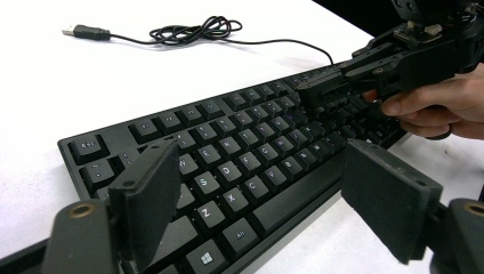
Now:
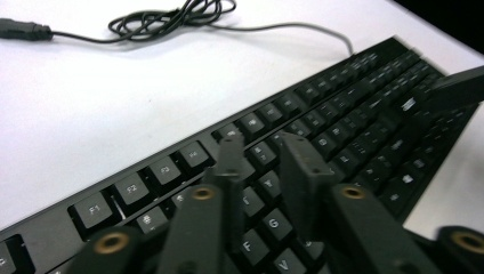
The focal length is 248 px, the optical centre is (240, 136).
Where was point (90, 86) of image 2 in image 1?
[136, 69]
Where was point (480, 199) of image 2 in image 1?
[433, 169]
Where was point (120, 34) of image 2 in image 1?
[157, 39]
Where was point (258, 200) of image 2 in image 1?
[254, 136]
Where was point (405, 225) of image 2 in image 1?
hidden
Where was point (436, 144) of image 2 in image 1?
[395, 124]
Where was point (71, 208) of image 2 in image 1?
[130, 126]
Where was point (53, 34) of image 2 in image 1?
[111, 36]
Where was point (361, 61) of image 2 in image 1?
[338, 67]
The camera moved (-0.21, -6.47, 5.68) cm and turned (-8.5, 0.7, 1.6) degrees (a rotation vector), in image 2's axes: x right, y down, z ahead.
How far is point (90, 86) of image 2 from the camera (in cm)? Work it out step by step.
Same point in image 1: (136, 69)
Lens distortion: small
Without the rotation = (136, 69) rotated by (8.5, -0.7, -1.6) degrees = (124, 30)
Disparity in y = 30 − 86 = -56 px
Pixels from centre = 30 − 136 = -106 px
Depth = (focal length × move down − pixels from centre × move ahead) ÷ disparity = (248 × (-6.47) − (-106) × 5.68) ÷ (-56) = (-1604.56 − (-602.08)) ÷ (-56) = -1002.48 ÷ (-56) = 17.9 cm
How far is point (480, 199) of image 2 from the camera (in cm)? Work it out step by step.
Same point in image 1: (433, 169)
Lens distortion: small
Without the rotation = (433, 169) rotated by (8.5, -0.7, -1.6) degrees = (427, 127)
Disparity in y = 127 − 199 = -72 px
Pixels from centre = 127 − 136 = -9 px
Depth = (focal length × move down − pixels from centre × move ahead) ÷ disparity = (248 × (-6.47) − (-9) × 5.68) ÷ (-72) = (-1604.56 − (-51.12)) ÷ (-72) = -1553.44 ÷ (-72) = 21.6 cm
